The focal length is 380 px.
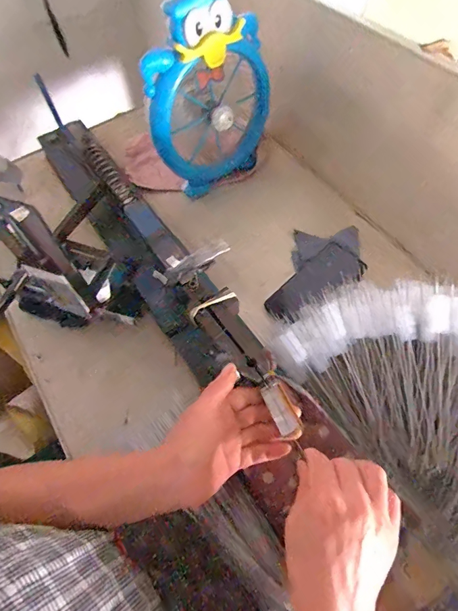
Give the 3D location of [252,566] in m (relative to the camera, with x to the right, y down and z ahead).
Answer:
(0.024, 0.271, 0.394)

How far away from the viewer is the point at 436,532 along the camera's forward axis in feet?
1.397

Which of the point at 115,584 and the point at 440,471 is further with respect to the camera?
the point at 440,471

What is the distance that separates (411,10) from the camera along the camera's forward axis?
1625mm

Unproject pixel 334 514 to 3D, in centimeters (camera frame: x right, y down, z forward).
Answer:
(7.5, 14.8, 26.7)

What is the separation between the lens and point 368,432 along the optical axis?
0.471m

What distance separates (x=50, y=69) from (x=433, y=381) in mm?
1388

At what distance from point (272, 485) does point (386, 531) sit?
176mm

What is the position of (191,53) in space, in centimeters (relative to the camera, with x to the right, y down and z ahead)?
(-5.3, -35.9, 53.9)

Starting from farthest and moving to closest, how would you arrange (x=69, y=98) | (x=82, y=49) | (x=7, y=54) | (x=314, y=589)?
(x=69, y=98)
(x=82, y=49)
(x=7, y=54)
(x=314, y=589)

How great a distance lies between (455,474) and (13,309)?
0.680 metres

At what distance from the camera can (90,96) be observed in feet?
4.392

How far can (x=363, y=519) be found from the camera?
0.262m

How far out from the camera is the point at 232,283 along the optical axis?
2.080ft

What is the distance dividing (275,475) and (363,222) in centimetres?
45.1

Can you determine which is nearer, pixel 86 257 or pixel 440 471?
pixel 440 471

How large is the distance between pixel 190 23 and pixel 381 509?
0.611 m

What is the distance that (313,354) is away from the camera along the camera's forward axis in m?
0.480

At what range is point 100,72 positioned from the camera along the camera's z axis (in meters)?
1.278

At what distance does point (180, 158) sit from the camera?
26.90 inches

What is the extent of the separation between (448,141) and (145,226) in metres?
0.481

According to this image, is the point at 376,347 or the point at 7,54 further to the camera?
the point at 7,54

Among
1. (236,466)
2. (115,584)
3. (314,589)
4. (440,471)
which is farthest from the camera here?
(440,471)
